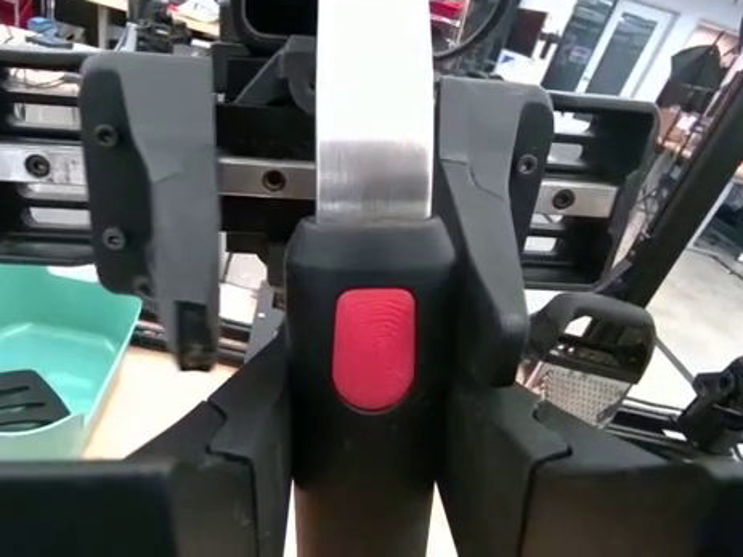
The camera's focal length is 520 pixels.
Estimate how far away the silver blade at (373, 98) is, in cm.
7.5
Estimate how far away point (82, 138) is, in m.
0.119
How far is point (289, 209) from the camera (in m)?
0.149
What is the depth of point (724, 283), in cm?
405.6
